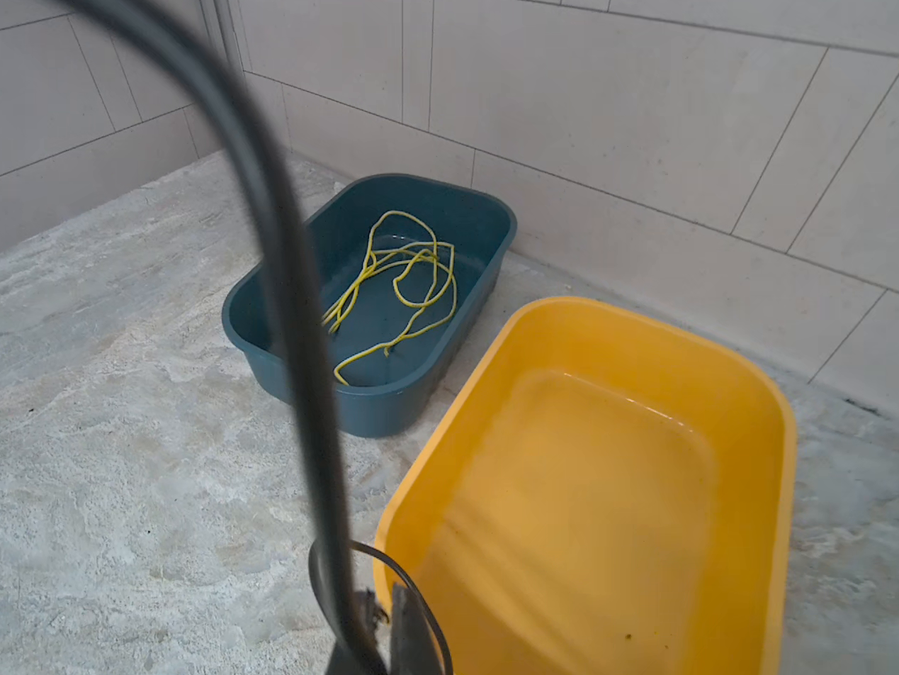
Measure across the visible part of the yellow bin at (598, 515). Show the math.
Real size ≈ 18.6 cm
Edge pixels: (388, 504), (787, 538)
Size in the image = √((787 − 388)² + (538 − 504)²) = 400 px
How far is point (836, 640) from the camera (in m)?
0.25
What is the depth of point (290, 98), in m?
0.64
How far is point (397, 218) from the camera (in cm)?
47.8
